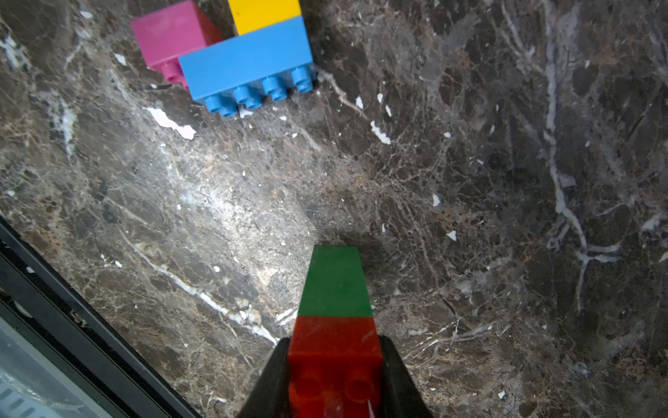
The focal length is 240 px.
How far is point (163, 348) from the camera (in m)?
0.187
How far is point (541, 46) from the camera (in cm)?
14.2
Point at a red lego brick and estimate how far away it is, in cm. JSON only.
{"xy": [335, 354], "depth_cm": 7.8}
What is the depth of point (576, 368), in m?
0.197
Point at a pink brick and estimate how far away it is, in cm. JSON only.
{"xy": [175, 31], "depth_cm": 11.3}
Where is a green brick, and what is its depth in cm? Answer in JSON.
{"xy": [335, 295], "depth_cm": 11.0}
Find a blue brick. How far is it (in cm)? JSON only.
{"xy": [247, 68], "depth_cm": 11.6}
